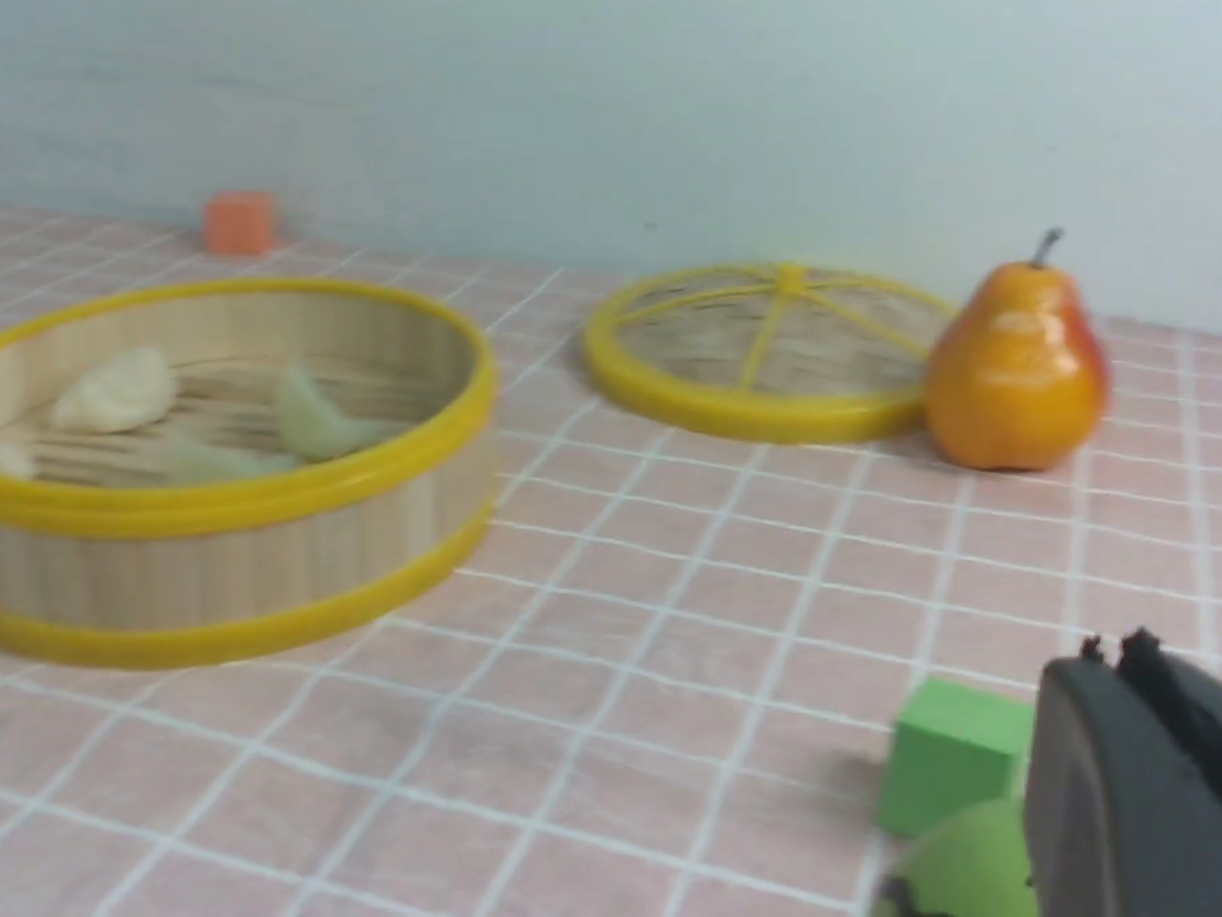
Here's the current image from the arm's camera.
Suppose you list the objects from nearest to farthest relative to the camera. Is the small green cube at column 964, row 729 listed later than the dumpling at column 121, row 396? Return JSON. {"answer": "no"}
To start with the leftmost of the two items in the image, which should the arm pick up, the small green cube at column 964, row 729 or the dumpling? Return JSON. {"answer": "the dumpling"}
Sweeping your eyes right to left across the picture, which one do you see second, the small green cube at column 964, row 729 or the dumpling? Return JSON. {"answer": "the dumpling"}
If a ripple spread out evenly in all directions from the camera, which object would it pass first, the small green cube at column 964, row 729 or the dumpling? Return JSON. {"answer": "the small green cube"}
